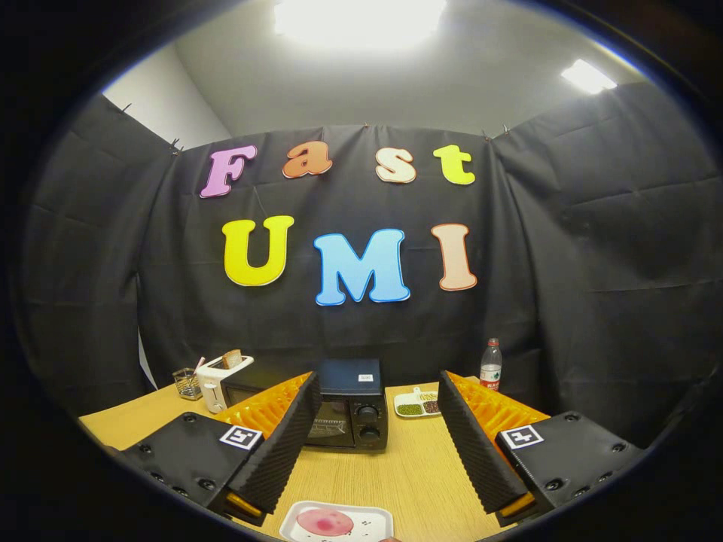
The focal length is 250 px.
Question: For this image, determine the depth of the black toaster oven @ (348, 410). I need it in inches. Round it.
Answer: 15 in.

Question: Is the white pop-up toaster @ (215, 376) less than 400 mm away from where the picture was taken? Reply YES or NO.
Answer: NO.

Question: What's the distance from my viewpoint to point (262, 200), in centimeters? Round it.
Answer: 98 cm.

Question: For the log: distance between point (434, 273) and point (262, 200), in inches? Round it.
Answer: 32 in.

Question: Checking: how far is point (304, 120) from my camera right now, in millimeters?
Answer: 1753 mm.

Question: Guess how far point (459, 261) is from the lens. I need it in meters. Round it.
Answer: 0.94 m.

